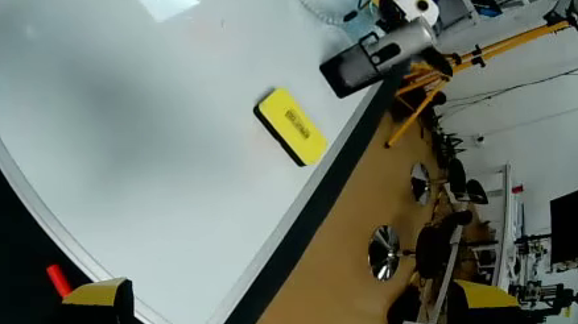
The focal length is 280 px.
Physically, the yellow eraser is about four inches in length.
